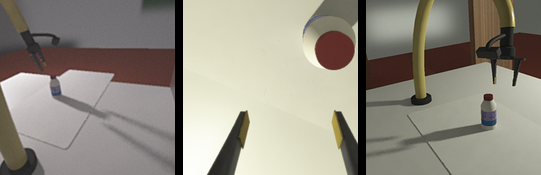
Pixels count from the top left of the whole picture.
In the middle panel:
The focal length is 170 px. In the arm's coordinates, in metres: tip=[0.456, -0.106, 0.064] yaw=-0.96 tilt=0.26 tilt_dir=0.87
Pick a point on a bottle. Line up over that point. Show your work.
Bottle: at (330, 44)
Spot straight below the gripper: (296, 63)
Error right in the picture: about 0.029 m
Error up in the picture: about 0.049 m
Picture right, in the arm's axes = (cos(yaw), sin(yaw)) = (cos(-0.96), sin(-0.96)) = (0.574, -0.819)
Picture up, in the arm's axes = (-sin(yaw), cos(yaw)) = (0.819, 0.574)
Move = error right * picture right + error up * picture up = 0.029 * (0.574, -0.819) + 0.049 * (0.819, 0.574) = (0.057, 0.004) m
Target = tip + move = (0.456, -0.106) + (0.057, 0.004) = (0.513, -0.102) m
Distance to move = sqrt(0.057^2 + 0.004^2) = 0.057 m
Lined up before moving (within 0.02 m)? 0.057 >= 0.02, so no
